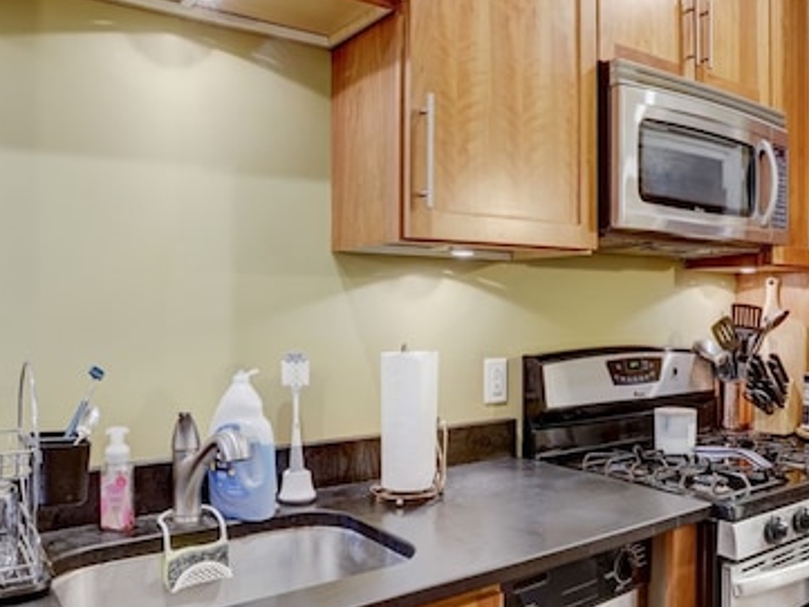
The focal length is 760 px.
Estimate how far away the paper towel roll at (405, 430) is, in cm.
158.3
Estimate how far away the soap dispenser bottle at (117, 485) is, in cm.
135.2
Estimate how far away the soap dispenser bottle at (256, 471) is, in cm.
143.9
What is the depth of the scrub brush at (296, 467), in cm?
156.8
